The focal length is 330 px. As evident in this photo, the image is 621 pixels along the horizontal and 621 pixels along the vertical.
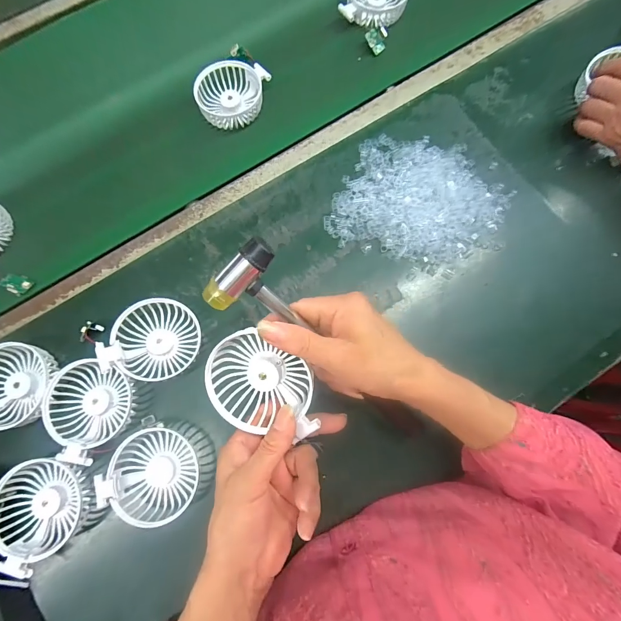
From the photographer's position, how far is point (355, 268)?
0.405 m

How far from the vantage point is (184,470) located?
34.9 centimetres

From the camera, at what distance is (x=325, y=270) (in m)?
0.404

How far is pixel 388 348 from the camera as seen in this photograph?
24.0 centimetres

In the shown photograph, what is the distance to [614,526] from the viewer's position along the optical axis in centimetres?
23.7

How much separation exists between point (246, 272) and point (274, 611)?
279 millimetres

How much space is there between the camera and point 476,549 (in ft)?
0.803

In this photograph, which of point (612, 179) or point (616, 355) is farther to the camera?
point (612, 179)

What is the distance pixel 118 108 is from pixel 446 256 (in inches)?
20.56

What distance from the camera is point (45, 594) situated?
1.041ft

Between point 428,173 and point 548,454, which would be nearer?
point 548,454

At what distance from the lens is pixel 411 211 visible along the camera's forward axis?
1.324 ft

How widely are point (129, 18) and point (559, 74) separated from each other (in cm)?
61.7

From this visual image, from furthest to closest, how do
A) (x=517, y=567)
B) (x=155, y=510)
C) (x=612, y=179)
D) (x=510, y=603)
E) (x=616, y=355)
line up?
(x=612, y=179)
(x=616, y=355)
(x=155, y=510)
(x=517, y=567)
(x=510, y=603)

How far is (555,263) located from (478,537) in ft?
1.085

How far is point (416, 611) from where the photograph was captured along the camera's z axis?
21.8 centimetres

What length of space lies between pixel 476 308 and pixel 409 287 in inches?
3.53

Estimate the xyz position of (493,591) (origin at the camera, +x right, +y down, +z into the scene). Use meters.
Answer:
(0.114, 0.177, 0.210)

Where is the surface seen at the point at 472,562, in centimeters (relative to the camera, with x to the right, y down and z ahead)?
(11.3, 17.7, 23.5)

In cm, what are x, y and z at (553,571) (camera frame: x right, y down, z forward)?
(15.7, 17.0, 21.9)

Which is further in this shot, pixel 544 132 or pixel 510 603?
pixel 544 132

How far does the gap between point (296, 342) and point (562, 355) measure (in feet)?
1.125

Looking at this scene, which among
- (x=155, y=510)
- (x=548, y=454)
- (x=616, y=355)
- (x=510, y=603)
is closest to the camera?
(x=510, y=603)
